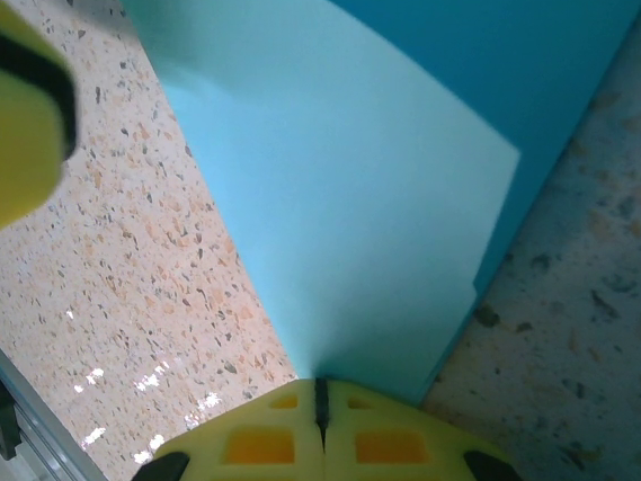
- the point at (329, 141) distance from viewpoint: 3 inches
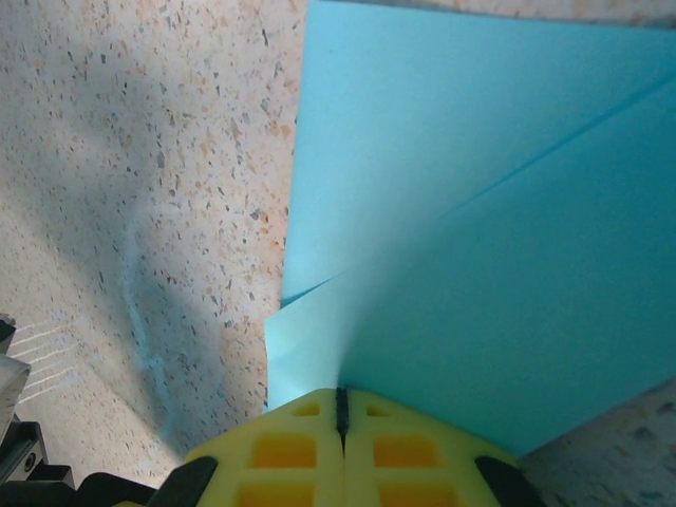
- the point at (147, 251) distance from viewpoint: 6 inches
